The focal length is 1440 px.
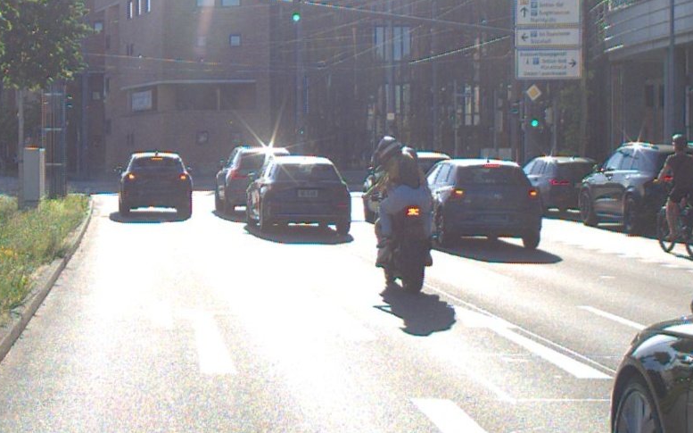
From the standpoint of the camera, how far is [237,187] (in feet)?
114

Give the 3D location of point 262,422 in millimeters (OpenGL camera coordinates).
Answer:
(-487, -1131, -8359)

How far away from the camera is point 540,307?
15.1 m

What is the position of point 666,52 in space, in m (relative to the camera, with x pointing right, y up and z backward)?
(9.38, 4.64, -43.61)

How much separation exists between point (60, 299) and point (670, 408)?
9.68 metres

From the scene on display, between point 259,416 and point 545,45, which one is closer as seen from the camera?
point 259,416

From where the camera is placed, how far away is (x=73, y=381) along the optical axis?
955 centimetres

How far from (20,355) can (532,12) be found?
41237mm

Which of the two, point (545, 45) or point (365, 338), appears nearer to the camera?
point (365, 338)

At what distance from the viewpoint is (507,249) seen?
23.9 metres

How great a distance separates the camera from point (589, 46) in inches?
2279

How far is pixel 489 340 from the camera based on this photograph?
12.3 meters

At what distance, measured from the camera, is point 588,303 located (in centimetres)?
1559

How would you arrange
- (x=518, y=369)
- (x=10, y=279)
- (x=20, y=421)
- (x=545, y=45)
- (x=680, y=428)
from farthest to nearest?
1. (x=545, y=45)
2. (x=10, y=279)
3. (x=518, y=369)
4. (x=20, y=421)
5. (x=680, y=428)

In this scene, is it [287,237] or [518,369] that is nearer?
[518,369]

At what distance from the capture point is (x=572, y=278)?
736 inches

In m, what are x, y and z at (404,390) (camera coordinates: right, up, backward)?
(0.37, -1.08, -9.56)

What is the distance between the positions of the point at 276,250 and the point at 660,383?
16.5 meters

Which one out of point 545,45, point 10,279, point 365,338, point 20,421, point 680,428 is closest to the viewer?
point 680,428

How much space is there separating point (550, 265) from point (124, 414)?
43.1ft

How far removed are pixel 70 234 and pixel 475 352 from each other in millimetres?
13142

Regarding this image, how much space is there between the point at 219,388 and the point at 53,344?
2267 mm

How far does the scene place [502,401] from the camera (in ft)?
30.3
